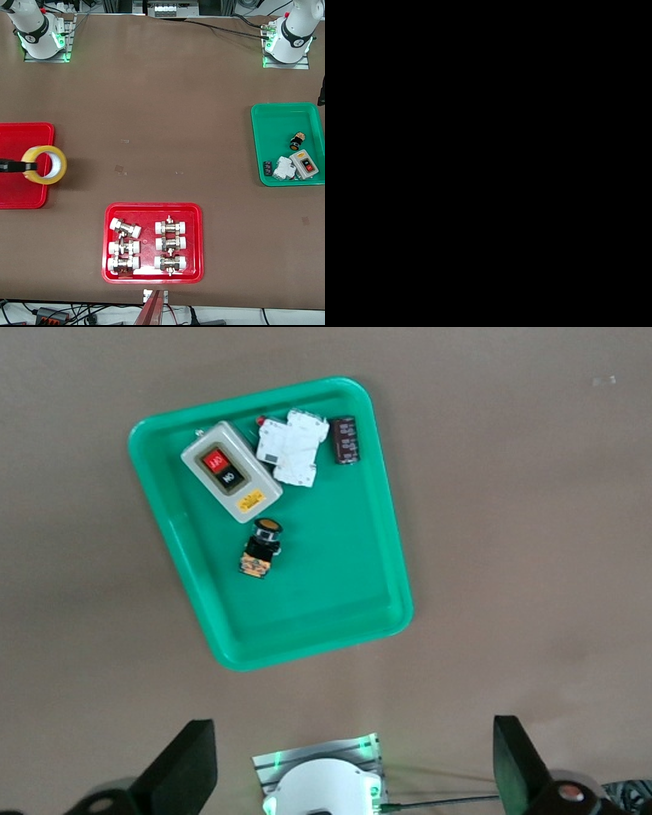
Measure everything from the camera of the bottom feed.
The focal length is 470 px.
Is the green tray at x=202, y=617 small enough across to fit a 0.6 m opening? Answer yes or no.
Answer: yes
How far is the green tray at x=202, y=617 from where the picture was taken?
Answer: approx. 57.7 cm
